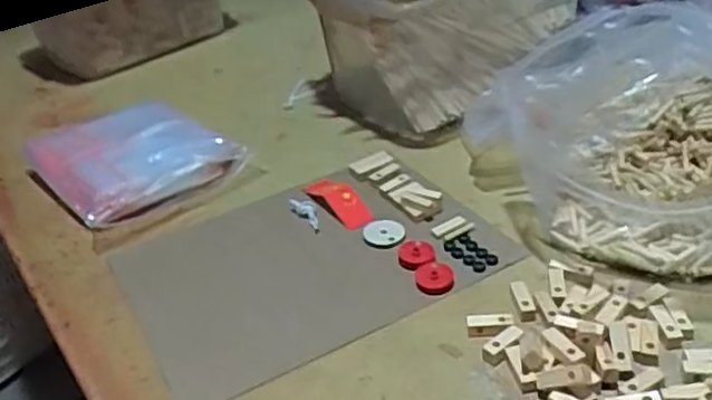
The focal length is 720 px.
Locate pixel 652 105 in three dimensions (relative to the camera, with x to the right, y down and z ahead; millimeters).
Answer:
(272, -87, 663)

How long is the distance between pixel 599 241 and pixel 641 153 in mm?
129

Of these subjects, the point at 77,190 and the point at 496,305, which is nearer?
the point at 496,305

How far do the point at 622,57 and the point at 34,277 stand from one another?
0.52 metres

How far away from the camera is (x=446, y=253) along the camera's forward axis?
0.56 meters

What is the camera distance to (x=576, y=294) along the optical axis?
1.655 ft

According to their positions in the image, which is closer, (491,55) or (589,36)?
(589,36)

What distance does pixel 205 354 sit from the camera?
0.56 meters

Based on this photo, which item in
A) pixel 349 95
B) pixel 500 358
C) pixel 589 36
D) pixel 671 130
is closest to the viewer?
pixel 500 358

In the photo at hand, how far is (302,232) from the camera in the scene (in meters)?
0.60

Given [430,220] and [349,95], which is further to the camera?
[349,95]

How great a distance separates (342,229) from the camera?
0.59 m

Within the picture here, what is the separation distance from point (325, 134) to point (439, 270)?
0.27 metres

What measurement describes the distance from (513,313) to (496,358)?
0.04 meters

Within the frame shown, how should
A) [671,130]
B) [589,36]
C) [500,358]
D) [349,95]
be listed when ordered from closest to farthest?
[500,358]
[589,36]
[671,130]
[349,95]

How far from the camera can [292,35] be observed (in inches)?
32.38

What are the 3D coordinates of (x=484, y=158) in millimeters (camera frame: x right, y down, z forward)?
(117, -38, 655)

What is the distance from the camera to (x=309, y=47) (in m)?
0.78

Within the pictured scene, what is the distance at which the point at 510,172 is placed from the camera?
2.086 ft

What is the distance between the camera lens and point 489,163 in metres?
0.65

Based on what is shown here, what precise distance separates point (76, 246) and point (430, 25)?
0.36m

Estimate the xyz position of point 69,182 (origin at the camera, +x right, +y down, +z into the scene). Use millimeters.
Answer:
(-257, -16, 649)
